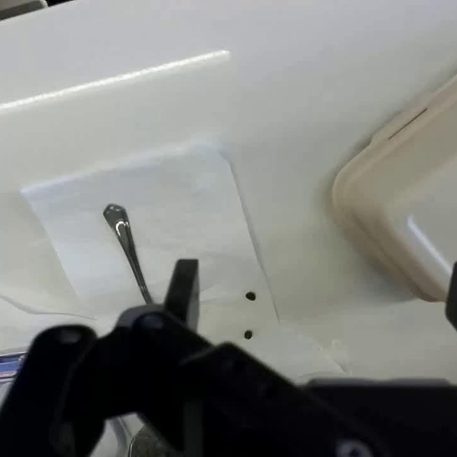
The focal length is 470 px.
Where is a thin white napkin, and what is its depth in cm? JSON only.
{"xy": [173, 186], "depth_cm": 39.5}
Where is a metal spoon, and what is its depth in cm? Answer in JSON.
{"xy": [114, 213], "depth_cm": 40.9}
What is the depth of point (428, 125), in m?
0.34
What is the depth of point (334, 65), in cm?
34.4
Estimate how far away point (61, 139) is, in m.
0.38
